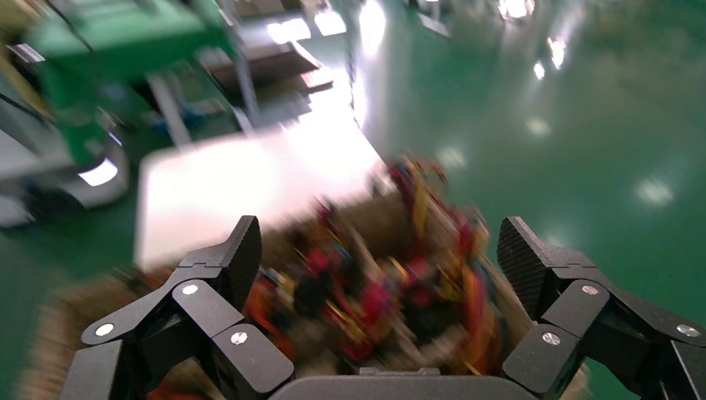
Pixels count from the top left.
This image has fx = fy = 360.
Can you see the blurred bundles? yes
